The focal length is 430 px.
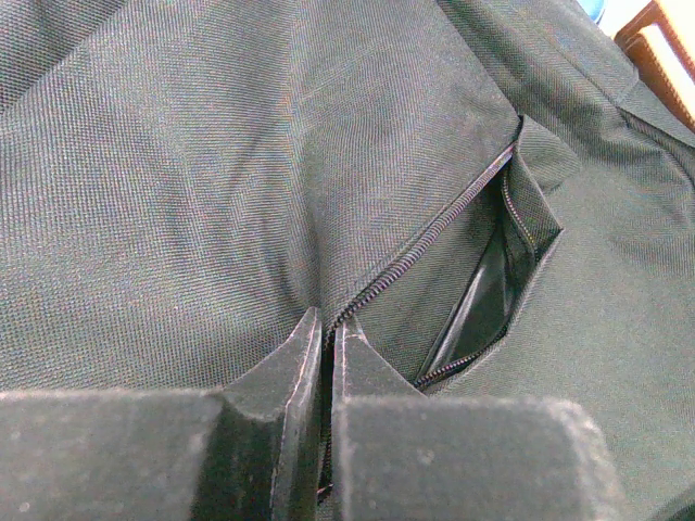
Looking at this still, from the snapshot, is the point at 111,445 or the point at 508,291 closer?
the point at 111,445

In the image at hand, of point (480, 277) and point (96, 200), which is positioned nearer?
point (96, 200)

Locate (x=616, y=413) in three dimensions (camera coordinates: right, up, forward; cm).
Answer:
(13.0, -7.2, 20.5)

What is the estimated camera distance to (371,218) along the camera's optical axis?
0.144 meters

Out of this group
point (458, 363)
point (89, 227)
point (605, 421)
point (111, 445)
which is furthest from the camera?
point (605, 421)

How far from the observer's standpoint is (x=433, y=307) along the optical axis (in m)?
0.188

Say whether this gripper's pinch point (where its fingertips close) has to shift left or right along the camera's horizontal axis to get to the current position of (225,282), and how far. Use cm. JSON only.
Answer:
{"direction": "left", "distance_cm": 3.7}

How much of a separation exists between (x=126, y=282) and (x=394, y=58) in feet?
0.442

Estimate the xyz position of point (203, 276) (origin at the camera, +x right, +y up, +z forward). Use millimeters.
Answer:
(-50, -4, 144)

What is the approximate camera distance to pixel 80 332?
12.5 cm

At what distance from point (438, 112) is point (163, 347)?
0.133 meters

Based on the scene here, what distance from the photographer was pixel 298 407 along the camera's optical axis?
0.078 m

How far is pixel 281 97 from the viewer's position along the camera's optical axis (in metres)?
0.171

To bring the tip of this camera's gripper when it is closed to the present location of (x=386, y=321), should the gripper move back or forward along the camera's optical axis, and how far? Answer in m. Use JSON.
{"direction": "forward", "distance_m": 0.028}

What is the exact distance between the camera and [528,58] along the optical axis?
0.199 meters

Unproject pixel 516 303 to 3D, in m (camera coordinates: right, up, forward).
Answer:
(0.073, -0.017, 0.187)

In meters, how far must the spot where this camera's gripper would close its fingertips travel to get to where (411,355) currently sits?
0.050

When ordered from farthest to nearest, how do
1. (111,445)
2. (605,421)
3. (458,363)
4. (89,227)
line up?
(605,421) > (458,363) > (89,227) > (111,445)

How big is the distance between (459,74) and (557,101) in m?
0.057

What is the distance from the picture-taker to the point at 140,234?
5.42 inches

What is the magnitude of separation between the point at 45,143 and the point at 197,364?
3.23 inches

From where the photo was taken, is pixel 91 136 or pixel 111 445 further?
pixel 91 136

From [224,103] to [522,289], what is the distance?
14.6 cm

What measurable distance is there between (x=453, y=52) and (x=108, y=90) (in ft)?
0.455

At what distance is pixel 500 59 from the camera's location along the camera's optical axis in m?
0.202

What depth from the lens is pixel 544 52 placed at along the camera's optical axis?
0.656ft

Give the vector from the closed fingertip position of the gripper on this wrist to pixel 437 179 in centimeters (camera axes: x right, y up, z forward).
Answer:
(3.8, 5.0, 0.7)
